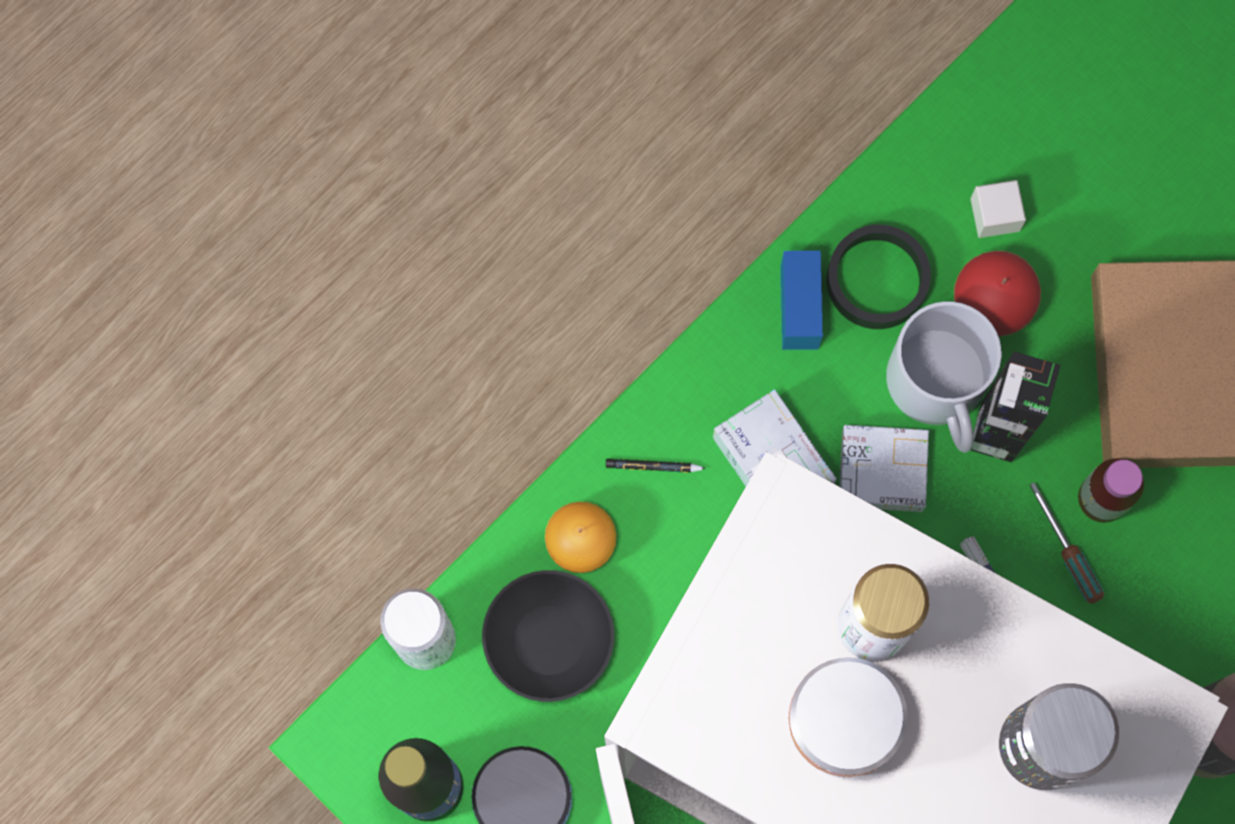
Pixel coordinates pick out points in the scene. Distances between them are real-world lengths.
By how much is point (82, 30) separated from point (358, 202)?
424mm

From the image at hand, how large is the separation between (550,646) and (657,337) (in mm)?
918

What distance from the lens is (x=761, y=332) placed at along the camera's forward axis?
2.164 metres

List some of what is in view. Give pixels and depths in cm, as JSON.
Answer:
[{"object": "pen", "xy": [651, 465], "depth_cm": 212.9}, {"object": "bottle", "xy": [1111, 490], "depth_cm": 204.1}]

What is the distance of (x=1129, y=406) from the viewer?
2104 mm

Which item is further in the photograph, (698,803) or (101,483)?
(101,483)

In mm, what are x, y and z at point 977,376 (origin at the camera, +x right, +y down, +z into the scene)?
(323, -32, 2150)

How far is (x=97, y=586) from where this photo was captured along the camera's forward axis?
113.97 inches

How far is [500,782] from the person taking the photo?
204.2 centimetres

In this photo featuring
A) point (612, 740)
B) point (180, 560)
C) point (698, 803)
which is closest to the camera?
point (612, 740)

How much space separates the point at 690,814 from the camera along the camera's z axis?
206.3cm

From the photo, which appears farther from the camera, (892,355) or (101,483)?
(101,483)

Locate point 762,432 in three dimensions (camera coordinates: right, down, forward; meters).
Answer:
(0.127, 0.018, 2.101)

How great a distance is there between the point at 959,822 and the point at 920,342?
21.42 inches

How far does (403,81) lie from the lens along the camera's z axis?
9.958ft

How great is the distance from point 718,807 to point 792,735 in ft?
1.077

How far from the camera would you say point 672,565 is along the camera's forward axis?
6.948 feet

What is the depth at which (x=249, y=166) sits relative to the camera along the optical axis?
3011 mm
